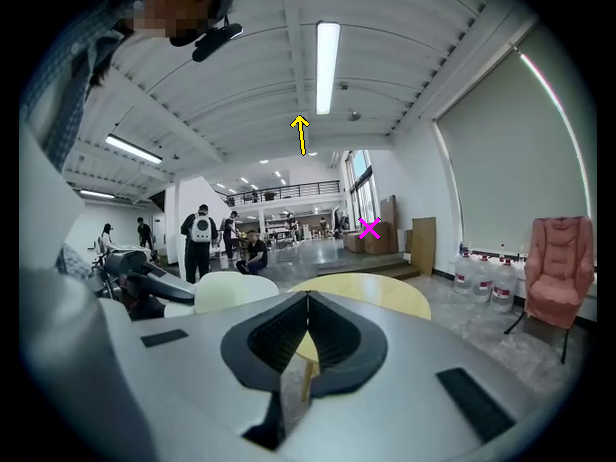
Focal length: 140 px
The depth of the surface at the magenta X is 286 centimeters.
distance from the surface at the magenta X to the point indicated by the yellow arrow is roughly 257 centimeters
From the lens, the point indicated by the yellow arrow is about 192 centimeters away.
